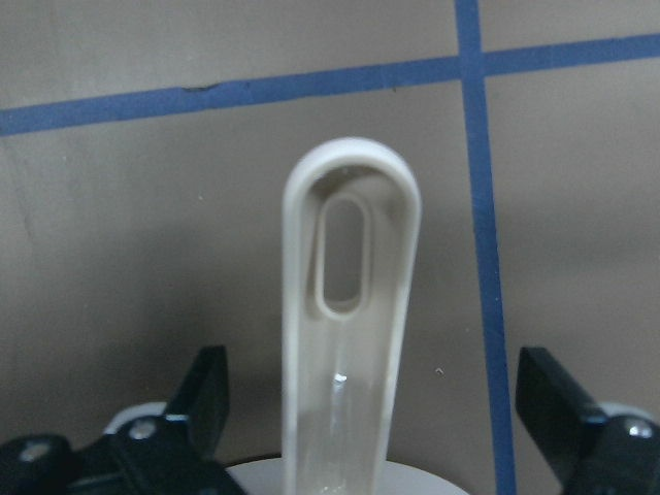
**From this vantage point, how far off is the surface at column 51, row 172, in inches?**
7.5 in

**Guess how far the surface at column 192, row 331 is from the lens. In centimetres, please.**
20.3 cm

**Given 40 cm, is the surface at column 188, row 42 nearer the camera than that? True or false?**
true

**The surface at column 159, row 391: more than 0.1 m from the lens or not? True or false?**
true

